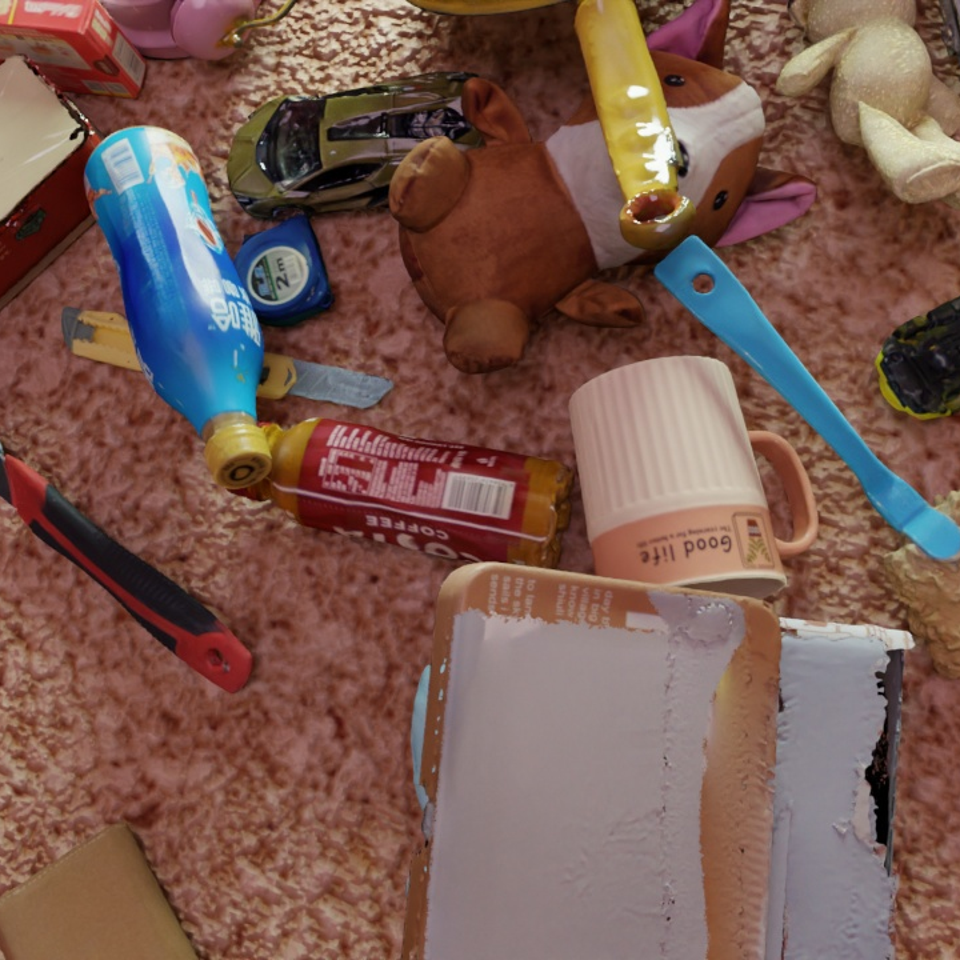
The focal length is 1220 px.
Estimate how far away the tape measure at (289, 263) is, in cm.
67.2
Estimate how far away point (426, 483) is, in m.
0.588
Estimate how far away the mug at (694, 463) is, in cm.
57.5
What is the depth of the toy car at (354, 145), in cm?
67.0
